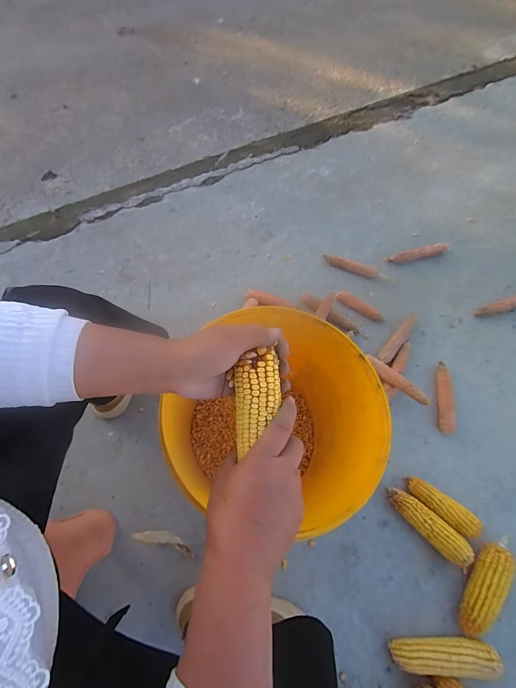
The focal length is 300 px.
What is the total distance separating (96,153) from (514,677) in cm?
162.8

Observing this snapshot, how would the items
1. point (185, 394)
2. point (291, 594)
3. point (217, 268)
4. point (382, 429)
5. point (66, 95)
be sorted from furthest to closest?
1. point (66, 95)
2. point (217, 268)
3. point (291, 594)
4. point (382, 429)
5. point (185, 394)

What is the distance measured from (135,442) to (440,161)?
53.49 inches

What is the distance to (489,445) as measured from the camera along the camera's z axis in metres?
0.787

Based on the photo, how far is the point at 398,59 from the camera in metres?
1.359

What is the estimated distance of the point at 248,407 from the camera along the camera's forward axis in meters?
0.296

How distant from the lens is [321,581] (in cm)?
62.5

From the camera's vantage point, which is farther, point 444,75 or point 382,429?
point 444,75

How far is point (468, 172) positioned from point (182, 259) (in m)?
1.055

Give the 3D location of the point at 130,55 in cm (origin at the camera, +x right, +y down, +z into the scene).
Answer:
(-53.2, -118.2, 115.4)

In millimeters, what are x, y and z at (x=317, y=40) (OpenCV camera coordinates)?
(250, -1383, 1397)

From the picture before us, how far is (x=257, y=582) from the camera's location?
0.231m

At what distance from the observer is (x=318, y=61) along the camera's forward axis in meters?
1.259

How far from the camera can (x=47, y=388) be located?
0.817 ft

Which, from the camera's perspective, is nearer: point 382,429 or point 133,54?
point 382,429

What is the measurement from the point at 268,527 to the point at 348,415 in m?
0.300

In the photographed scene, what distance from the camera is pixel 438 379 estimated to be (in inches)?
32.26

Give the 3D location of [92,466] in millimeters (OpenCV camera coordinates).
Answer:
(-376, 276, 641)

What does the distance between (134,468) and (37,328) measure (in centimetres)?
51.1

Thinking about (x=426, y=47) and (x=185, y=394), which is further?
(x=426, y=47)

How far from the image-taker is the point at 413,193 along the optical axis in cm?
106.9

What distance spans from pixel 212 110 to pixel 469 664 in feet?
5.236

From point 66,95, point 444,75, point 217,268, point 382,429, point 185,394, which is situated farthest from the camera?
point 444,75
